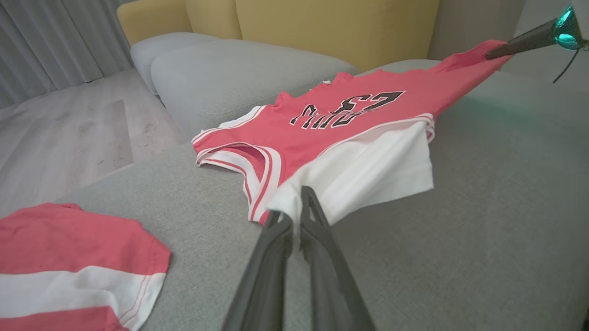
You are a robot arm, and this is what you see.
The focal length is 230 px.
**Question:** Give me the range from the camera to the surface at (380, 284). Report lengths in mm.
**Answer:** ~173 mm

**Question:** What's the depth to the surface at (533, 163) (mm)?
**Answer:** ~258 mm

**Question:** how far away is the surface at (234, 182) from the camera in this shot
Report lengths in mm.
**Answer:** ~272 mm

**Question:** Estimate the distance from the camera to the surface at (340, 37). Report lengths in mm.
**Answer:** ~816 mm

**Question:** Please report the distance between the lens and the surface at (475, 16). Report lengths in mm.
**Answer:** ~711 mm

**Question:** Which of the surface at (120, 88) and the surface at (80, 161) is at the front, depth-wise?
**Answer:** The surface at (80, 161)

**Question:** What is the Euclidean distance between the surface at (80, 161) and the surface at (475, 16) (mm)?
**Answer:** ~1840 mm

